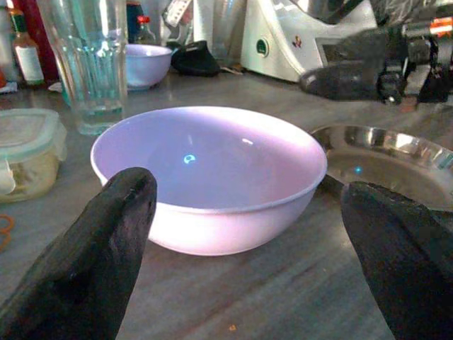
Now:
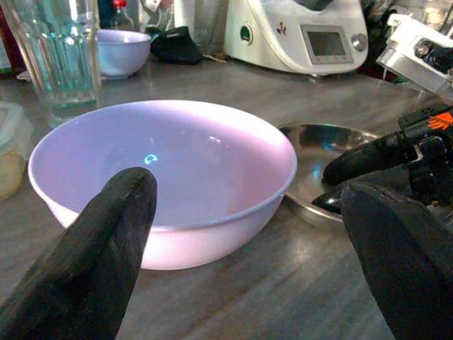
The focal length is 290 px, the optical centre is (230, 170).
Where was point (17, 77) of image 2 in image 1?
[49, 88]
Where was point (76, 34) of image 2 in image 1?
[107, 48]
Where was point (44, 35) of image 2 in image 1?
[78, 49]
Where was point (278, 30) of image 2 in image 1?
[294, 43]
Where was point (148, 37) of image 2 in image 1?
[169, 51]
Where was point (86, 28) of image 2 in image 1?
[116, 43]
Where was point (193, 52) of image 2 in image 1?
[211, 65]
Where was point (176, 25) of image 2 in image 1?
[195, 39]
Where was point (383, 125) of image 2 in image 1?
hidden
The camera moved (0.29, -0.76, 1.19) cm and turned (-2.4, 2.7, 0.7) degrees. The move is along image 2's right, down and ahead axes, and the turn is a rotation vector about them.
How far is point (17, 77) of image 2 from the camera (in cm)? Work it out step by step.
In image 1: (49, 88)
Lens distortion: small
Corrected for the turn = (49, 88) rotated by (2.4, -2.7, -0.7) degrees = (26, 74)
Parallax in x = 26 - 17 = 9 px, too small to triangulate
Estimated depth ≈ 41.8 cm
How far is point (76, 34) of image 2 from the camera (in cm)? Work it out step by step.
In image 1: (107, 48)
Lens distortion: small
Corrected for the turn = (107, 48) rotated by (2.4, -2.7, -0.7) degrees = (86, 32)
Parallax in x = 86 - 76 = 10 px
Pixels from centre = 86 - 230 = -144 px
Depth = (focal length × move right - pixels from centre × move ahead) / parallax = (290 × 0.29 - (-144) × 1.19) / 10 = (84.1 - (-171.36)) / 10 = 255.46 / 10 = 25.5 cm
